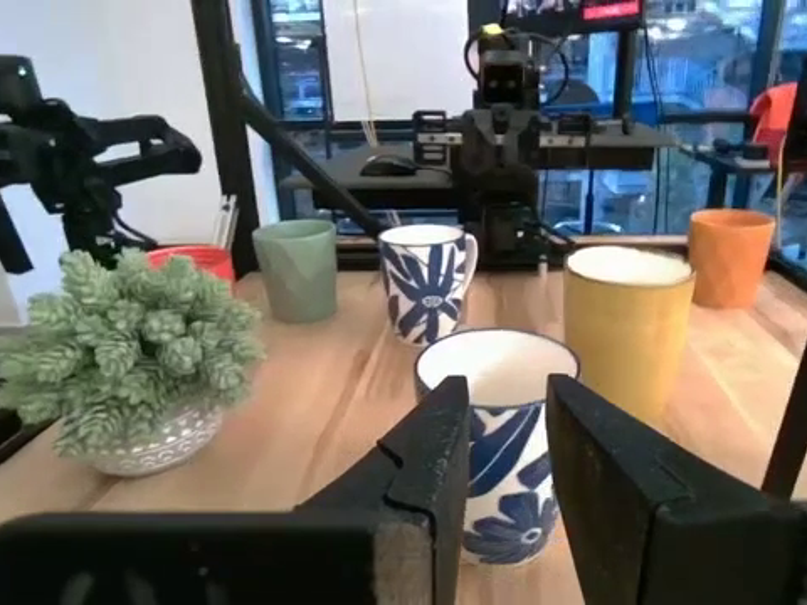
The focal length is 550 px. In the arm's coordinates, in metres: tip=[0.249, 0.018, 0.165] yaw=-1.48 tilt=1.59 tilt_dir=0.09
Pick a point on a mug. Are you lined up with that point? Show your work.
Mug: pixel (505, 360)
Going straight down, the gripper lands: below the picture
Offset right in the picture ≈ 0.017 m
Offset up in the picture ≈ 0.185 m
Picture right, in the arm's axes = (cos(yaw), sin(yaw)) = (cos(-1.48), sin(-1.48)) = (0.091, -0.996)
Picture up, in the arm's axes = (-sin(yaw), cos(yaw)) = (0.996, 0.091)
Move = offset right × picture right + offset up × picture up = 0.017 × (0.091, -0.996) + 0.185 × (0.996, 0.091) = (0.186, 0.000) m
Target = tip + move = (0.249, 0.018) + (0.186, 0.000) = (0.435, 0.018) m
Length of the move = √(0.186² + 0.000²) = 0.186 m
Lined up (within 0.02 m)? 0.186 ≥ 0.02, so no
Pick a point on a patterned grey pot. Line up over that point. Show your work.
Patterned grey pot: pixel (162, 452)
Going straight down, the gripper lands: below the picture
Offset right in the picture ≈ -0.196 m
Offset up in the picture ≈ 0.196 m
Picture right, in the arm's axes = (cos(yaw), sin(yaw)) = (cos(-1.48), sin(-1.48)) = (0.091, -0.996)
Picture up, in the arm's axes = (-sin(yaw), cos(yaw)) = (0.996, 0.091)
Move = offset right × picture right + offset up × picture up = -0.196 × (0.091, -0.996) + 0.196 × (0.996, 0.091) = (0.177, 0.213) m
Target = tip + move = (0.249, 0.018) + (0.177, 0.213) = (0.426, 0.231) m
Length of the move = √(0.177² + 0.213²) = 0.277 m
Lined up to begin with (within 0.02 m)? 0.277 ≥ 0.02, so no
